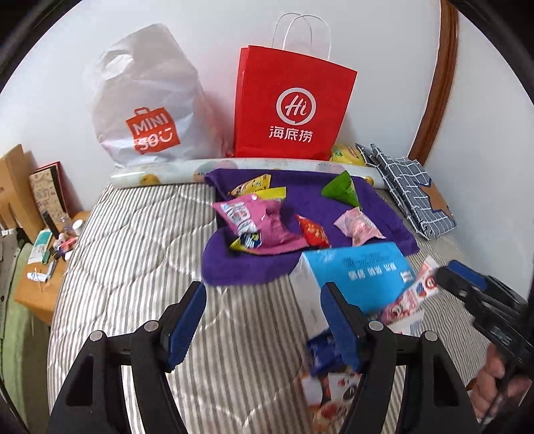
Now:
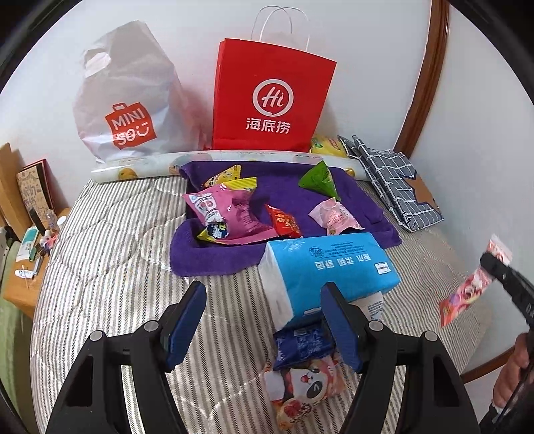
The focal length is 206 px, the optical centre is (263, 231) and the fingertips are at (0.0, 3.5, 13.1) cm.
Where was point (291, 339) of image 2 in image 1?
[326, 346]
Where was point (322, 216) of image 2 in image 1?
[347, 226]
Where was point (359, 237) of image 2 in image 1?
[385, 247]
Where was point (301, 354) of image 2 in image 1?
[338, 360]
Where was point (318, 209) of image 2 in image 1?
[343, 219]
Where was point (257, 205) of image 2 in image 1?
[287, 215]
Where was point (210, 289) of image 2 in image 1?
[244, 299]
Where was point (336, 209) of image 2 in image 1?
[360, 219]
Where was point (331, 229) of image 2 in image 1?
[356, 239]
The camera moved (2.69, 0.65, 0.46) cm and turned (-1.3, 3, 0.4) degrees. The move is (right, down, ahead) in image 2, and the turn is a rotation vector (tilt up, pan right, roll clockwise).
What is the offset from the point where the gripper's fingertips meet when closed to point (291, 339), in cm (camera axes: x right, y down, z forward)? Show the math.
In image 1: (326, 346)
Lens distortion: too large to triangulate
Depth by eye ≈ 16.6 cm
Right of the camera ≈ 2.5 cm
Down from the camera ≈ 9.7 cm
From the fingertips = (right, down, depth) − fingertips = (2.5, 9.7, 16.6) − (0.0, 3.5, 13.1) = (2.5, 6.2, 3.5) cm
Between the fingers? no
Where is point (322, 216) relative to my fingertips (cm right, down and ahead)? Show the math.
In image 1: (347, 226)
Lens distortion: too large to triangulate
Depth by eye ≈ 31.8 cm
Right of the camera ≈ 9.4 cm
Down from the camera ≈ -2.5 cm
From the fingertips = (right, down, depth) − fingertips = (9.4, -2.5, 31.8) − (0.0, 3.5, 13.1) = (9.4, -6.0, 18.7) cm
Between the fingers? no
